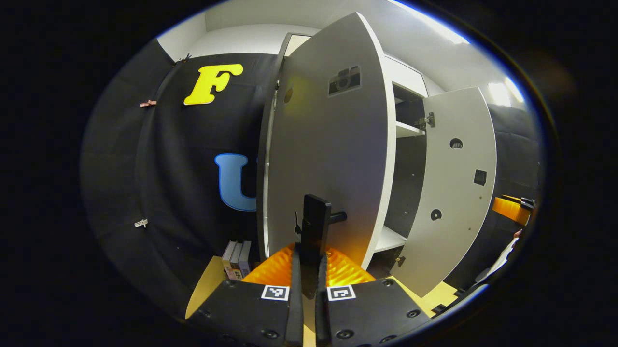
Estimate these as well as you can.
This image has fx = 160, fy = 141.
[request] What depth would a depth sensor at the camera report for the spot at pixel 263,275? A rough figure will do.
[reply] 8 cm
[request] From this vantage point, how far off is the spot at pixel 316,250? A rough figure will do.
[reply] 10 cm
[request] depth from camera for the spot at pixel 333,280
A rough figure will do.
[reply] 7 cm
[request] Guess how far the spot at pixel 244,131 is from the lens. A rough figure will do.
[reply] 53 cm
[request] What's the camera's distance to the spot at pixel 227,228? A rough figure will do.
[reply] 56 cm
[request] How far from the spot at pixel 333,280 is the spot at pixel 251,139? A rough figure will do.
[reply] 57 cm
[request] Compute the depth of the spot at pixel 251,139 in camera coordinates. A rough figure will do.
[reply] 54 cm
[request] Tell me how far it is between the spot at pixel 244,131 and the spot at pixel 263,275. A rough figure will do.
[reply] 57 cm
